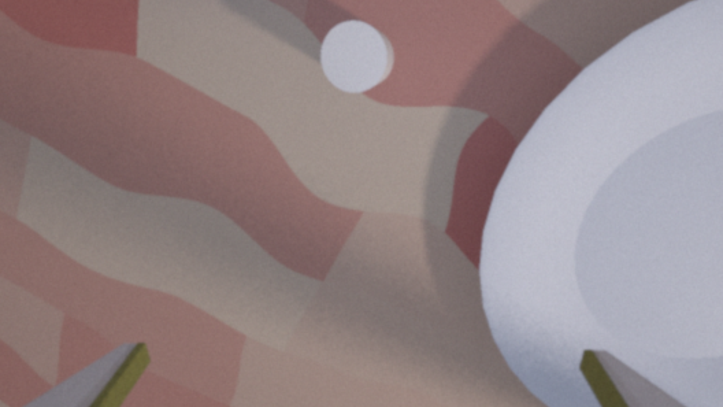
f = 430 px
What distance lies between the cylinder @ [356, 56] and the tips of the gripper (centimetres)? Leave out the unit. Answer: 11.3
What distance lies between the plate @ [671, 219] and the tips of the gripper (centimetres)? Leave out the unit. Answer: 18.5
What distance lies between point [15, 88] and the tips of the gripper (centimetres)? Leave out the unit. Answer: 24.3
